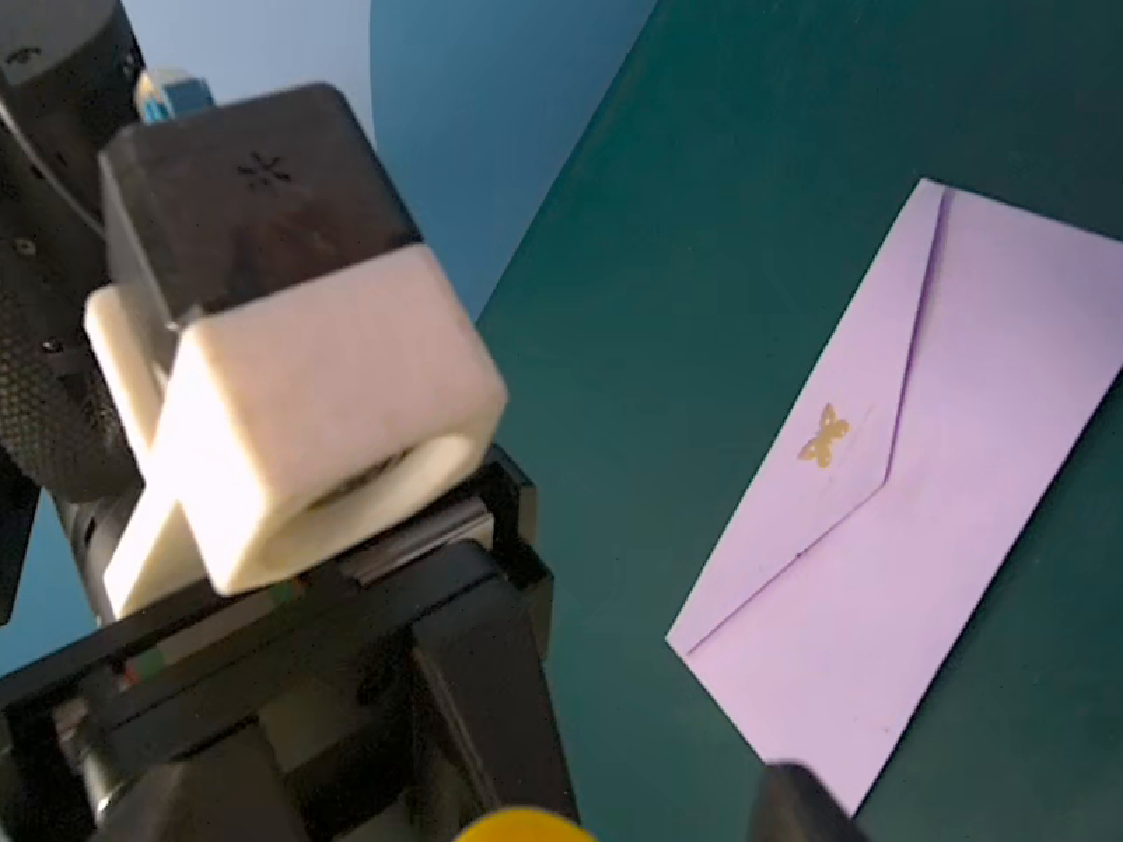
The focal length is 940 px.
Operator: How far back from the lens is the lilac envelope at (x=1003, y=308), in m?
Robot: I'd say 0.353 meters.
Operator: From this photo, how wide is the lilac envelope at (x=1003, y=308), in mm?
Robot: It's about 102 millimeters across.
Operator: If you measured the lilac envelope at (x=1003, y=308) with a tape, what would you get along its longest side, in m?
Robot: 0.219 meters.
